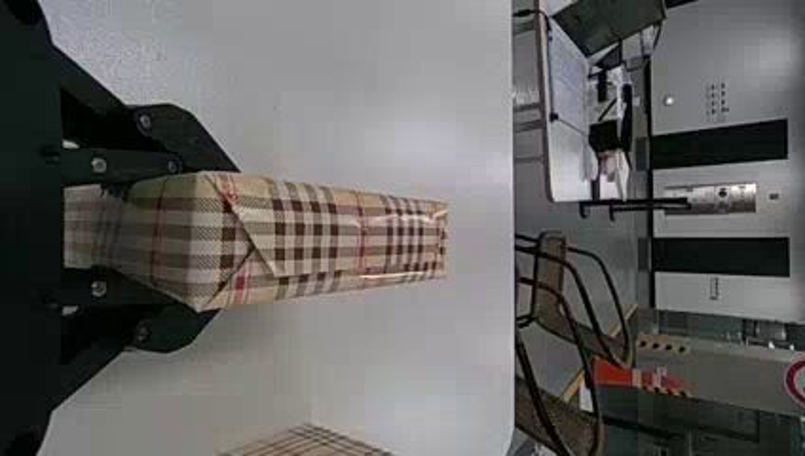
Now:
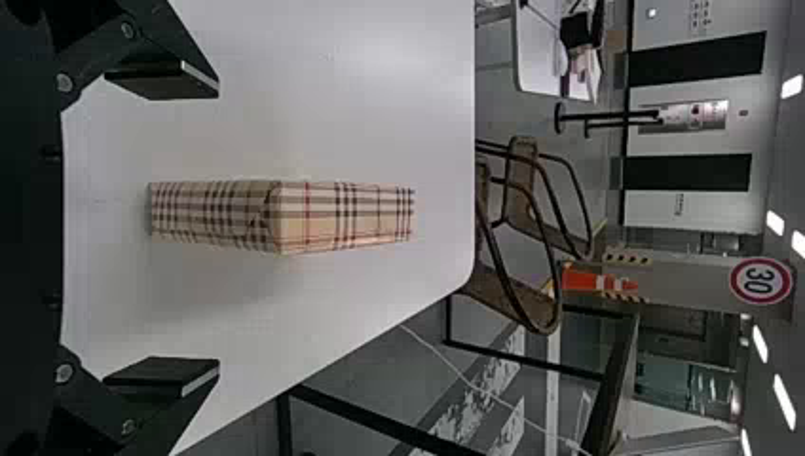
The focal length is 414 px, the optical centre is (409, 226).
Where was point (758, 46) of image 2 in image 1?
[781, 132]
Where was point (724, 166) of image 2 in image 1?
[759, 249]
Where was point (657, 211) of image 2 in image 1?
[691, 295]
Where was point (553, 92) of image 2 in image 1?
[584, 197]
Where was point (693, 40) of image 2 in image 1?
[714, 126]
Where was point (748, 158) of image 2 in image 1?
[786, 242]
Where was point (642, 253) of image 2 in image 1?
[679, 341]
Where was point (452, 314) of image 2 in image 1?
hidden
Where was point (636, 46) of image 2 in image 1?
[656, 131]
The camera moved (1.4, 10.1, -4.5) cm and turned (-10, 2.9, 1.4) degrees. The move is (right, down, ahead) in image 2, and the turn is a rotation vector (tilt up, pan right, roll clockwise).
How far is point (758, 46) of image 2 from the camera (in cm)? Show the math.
Same point in image 1: (781, 132)
Lens distortion: small
With the camera's turn undone = (781, 132) rotated by (10, -2.9, -1.4) degrees = (761, 49)
Disparity in x = 761 − 758 = 3 px, too small to triangulate
Depth by eye ≈ 730.2 cm
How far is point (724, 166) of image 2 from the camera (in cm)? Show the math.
Same point in image 1: (759, 249)
Lens distortion: small
With the camera's turn undone = (759, 249) rotated by (10, -2.9, -1.4) degrees = (726, 169)
Disparity in y = 169 − 166 = 3 px, too small to triangulate
Depth by eye ≈ 779.7 cm
